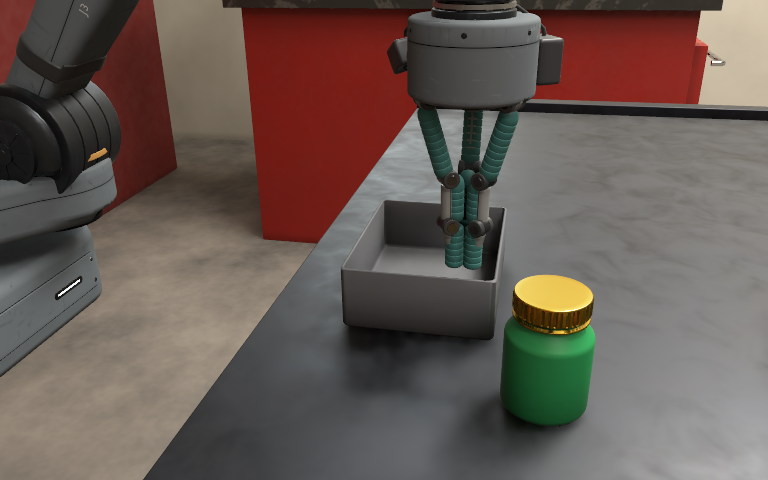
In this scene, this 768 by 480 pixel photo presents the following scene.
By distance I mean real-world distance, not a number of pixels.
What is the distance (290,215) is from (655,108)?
1775 millimetres

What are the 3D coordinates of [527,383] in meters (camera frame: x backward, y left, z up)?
(-0.488, -0.103, -0.103)

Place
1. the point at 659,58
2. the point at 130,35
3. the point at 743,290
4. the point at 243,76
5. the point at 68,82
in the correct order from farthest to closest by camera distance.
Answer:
the point at 243,76, the point at 130,35, the point at 659,58, the point at 743,290, the point at 68,82

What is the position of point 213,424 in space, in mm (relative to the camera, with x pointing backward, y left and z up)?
(-507, 128, -138)

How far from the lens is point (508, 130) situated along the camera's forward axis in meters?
0.517

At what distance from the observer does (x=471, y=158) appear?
572mm

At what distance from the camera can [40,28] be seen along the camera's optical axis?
548mm

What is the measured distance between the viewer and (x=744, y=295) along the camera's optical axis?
67.5 centimetres

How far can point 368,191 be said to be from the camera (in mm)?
966

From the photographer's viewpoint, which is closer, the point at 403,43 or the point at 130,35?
the point at 403,43

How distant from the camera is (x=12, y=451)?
5.654ft

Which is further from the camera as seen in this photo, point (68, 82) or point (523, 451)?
point (68, 82)

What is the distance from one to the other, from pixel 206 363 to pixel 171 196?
156.5 centimetres

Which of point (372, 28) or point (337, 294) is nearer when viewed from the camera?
point (337, 294)

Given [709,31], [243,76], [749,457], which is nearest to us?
[749,457]

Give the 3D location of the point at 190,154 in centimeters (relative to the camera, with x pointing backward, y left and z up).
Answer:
(-407.6, 116.3, 51.4)

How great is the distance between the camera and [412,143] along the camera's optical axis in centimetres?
118.6

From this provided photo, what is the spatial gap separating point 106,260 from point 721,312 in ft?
8.355

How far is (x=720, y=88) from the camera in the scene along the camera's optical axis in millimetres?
3621

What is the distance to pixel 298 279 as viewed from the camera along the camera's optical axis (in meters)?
0.721

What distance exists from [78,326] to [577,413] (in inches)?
84.02

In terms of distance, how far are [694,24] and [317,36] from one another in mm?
1296

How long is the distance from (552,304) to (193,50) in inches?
161.39
